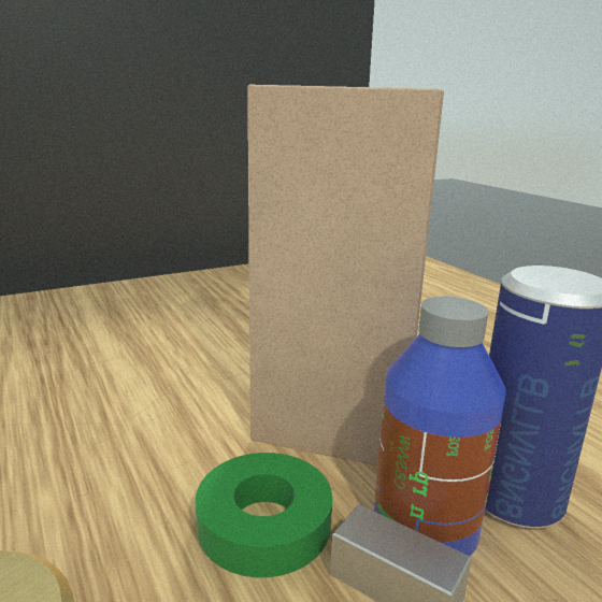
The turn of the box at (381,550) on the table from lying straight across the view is 34°.
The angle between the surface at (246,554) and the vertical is 0°.
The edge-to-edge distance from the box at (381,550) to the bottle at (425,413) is 6 millimetres.
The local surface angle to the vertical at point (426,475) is 0°.
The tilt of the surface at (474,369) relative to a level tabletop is 58°.
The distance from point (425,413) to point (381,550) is 64 millimetres.
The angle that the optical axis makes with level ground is 21°.
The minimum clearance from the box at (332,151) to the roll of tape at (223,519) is 31 millimetres.
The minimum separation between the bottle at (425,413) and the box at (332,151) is 16 millimetres.
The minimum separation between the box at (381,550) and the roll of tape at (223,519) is 11 millimetres.
